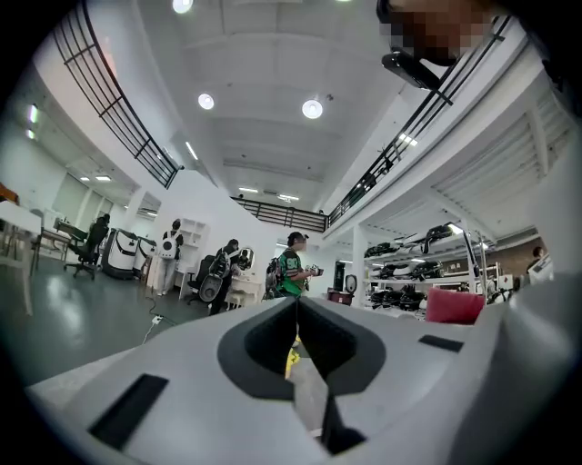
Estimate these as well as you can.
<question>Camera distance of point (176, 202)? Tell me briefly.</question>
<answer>3.28 m, roughly.</answer>
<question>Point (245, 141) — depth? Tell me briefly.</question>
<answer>4.94 m from the camera.</answer>
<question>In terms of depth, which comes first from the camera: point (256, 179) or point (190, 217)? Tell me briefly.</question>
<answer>Point (190, 217), by the look of it.</answer>
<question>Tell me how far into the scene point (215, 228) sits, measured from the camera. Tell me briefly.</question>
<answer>3.39 m or so.</answer>
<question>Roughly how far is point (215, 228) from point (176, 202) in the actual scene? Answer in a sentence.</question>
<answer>It comes to 1.56 m.</answer>
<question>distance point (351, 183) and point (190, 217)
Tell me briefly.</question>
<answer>Around 5.69 m, point to point.</answer>
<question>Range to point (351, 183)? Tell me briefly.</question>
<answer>Estimated at 5.10 m.</answer>
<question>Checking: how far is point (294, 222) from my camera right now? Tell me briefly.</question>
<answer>5.50 m from the camera.</answer>
